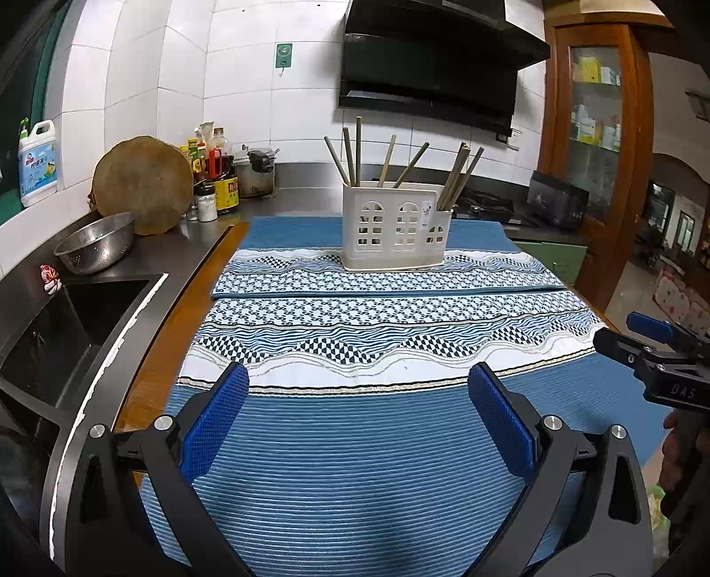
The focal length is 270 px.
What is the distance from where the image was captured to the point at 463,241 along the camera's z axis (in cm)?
61.6

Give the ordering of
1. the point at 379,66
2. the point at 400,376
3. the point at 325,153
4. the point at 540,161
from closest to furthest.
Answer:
the point at 400,376, the point at 379,66, the point at 325,153, the point at 540,161

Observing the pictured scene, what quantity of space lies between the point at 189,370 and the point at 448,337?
318 mm

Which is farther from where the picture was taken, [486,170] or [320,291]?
[486,170]

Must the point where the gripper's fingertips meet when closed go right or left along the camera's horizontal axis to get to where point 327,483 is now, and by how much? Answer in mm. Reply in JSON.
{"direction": "left", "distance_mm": 24}

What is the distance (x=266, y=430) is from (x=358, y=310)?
20.7 cm

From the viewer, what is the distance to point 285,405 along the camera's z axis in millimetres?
239

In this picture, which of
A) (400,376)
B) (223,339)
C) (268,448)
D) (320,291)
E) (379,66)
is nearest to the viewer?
(268,448)

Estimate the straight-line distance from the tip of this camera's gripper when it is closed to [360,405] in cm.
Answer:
14.0

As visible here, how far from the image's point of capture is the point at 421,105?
1025 millimetres

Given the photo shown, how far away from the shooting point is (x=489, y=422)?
0.086 m

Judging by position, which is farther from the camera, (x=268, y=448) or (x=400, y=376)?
(x=400, y=376)

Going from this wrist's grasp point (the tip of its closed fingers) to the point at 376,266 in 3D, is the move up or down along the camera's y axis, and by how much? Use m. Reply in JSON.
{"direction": "up", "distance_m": 0.070}

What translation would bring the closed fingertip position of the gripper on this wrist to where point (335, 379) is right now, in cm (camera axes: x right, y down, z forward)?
(-2.4, 6.0, 14.1)

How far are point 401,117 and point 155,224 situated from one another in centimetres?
111.2

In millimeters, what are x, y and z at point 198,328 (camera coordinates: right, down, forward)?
(-215, 56, 319)

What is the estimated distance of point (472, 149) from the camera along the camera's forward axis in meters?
1.215

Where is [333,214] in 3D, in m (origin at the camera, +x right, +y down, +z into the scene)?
(-0.076, -0.228, 0.833)

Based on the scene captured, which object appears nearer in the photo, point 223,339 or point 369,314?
point 223,339

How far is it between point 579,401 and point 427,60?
1.320 meters

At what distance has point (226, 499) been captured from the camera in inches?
5.82

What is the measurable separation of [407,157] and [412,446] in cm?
127.3

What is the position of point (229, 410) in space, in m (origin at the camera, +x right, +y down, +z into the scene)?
(-0.047, 0.045, 0.085)

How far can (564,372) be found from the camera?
0.902ft

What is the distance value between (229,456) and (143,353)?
0.696ft

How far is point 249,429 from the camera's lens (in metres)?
0.210

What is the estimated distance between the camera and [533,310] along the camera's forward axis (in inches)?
15.47
